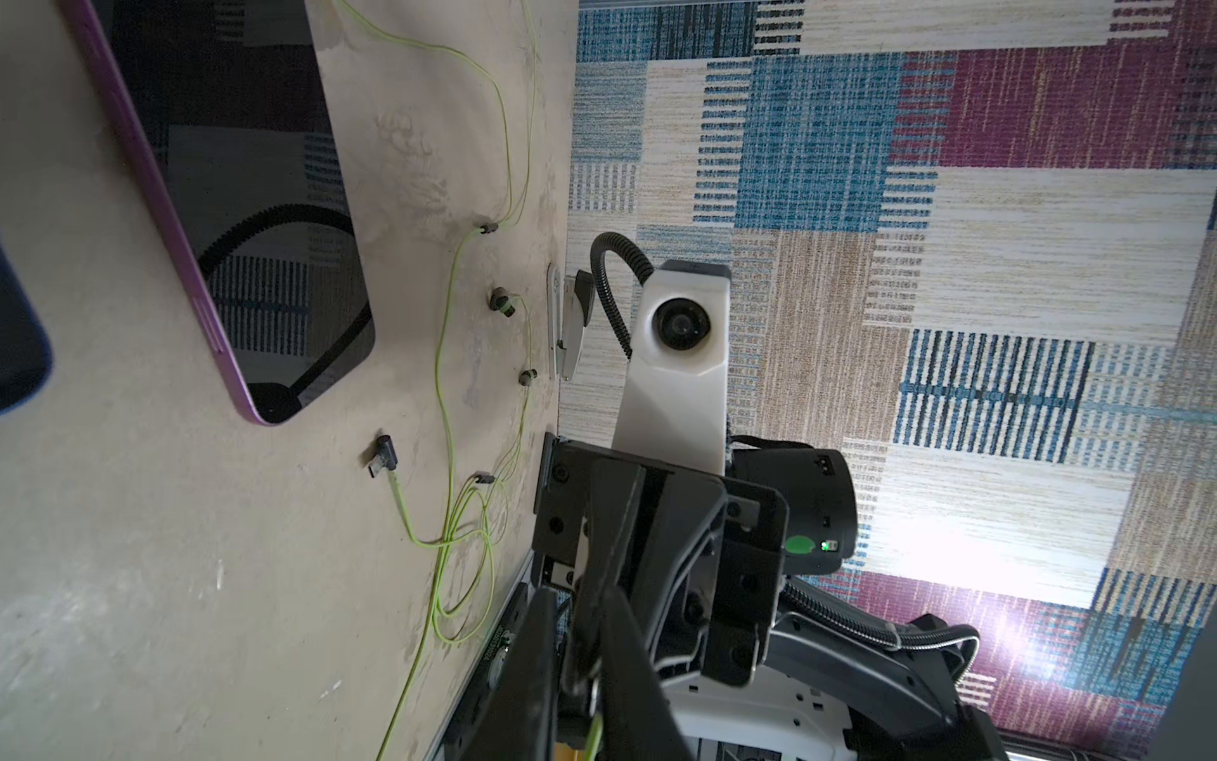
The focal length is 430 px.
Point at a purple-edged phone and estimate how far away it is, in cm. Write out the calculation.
Pixel: (250, 164)
Edge pixels: (155, 218), (333, 142)
Size in pixels = sqrt((333 - 155)^2 + (218 - 142)^2) = 194 px
Actual size: about 6.7 cm
Depth = focal length * actual size / size in pixels = 430 * 6.7 / 194 = 14.9 cm
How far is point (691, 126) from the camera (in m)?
0.592
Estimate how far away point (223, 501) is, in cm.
14.5
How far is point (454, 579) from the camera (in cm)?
33.3
